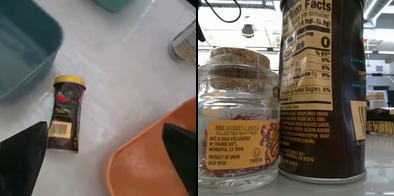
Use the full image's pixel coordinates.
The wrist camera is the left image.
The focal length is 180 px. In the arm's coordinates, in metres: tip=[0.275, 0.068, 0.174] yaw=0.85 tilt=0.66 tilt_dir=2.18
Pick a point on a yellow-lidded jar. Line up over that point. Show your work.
Yellow-lidded jar: at (66, 113)
Spot straight below the gripper: (78, 140)
Gap right in the picture ~ -0.019 m
Gap up in the picture ~ 0.034 m
Picture right, in the arm's axes = (cos(yaw), sin(yaw)) = (cos(0.85), sin(0.85)) = (0.660, 0.751)
Picture up, in the arm's axes = (-sin(yaw), cos(yaw)) = (-0.751, 0.660)
Move = gap right * picture right + gap up * picture up = -0.019 * (0.660, 0.751) + 0.034 * (-0.751, 0.660) = (-0.038, 0.008) m
New position = tip + move = (0.275, 0.068) + (-0.038, 0.008) = (0.237, 0.076) m
Distance to move = sqrt((-0.038)**2 + 0.008**2) = 0.039 m
Lined up already (within 0.02 m)? 0.039 >= 0.02, so no
